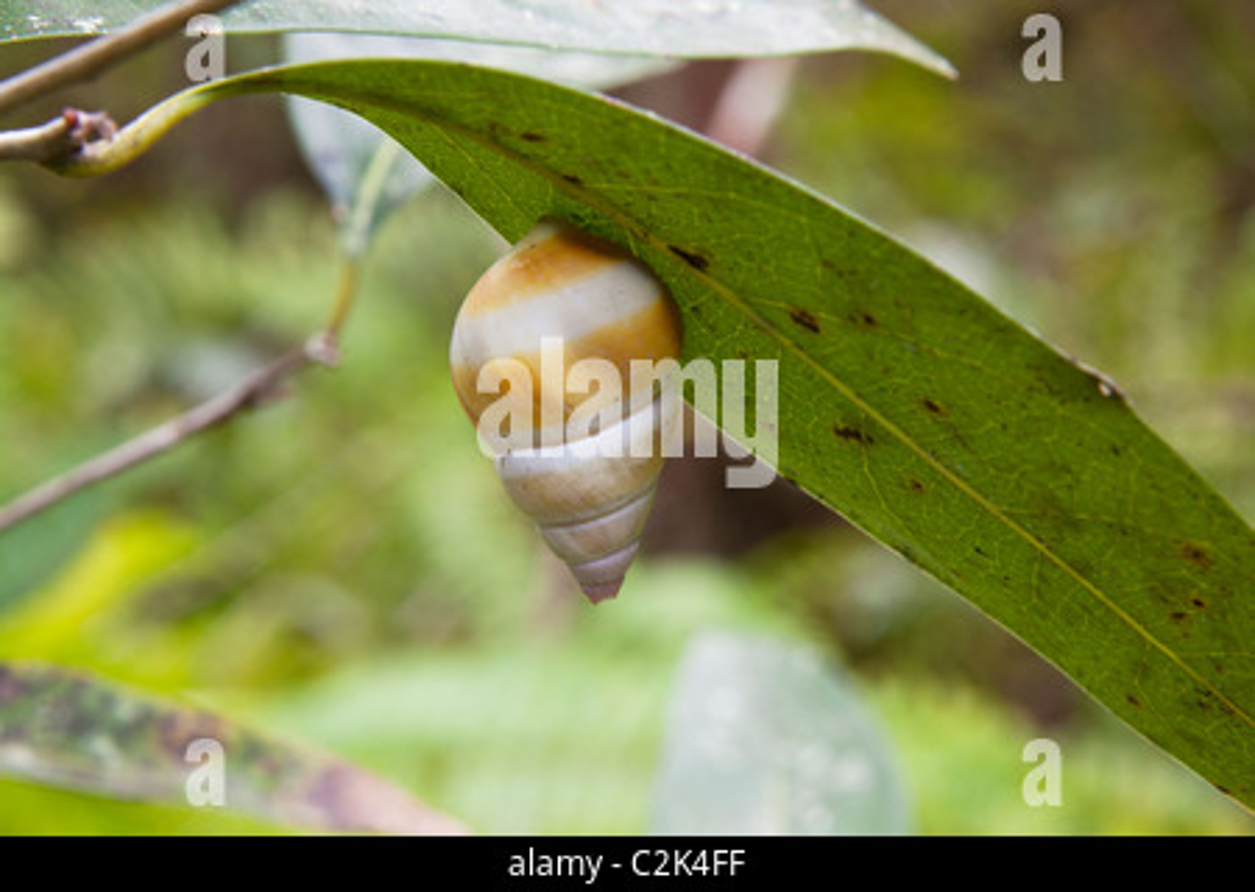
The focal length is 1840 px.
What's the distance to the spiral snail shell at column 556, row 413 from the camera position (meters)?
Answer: The depth is 0.232 meters.
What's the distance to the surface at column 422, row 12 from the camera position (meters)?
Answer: The depth is 0.219 meters.
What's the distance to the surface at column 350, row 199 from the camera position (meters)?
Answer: The depth is 0.336 meters.
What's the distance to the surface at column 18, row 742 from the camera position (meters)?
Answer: The depth is 0.279 meters.
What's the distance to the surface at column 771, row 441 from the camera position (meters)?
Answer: The depth is 0.223 meters.
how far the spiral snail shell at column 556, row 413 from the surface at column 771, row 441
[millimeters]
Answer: Around 28 millimeters, point to point.
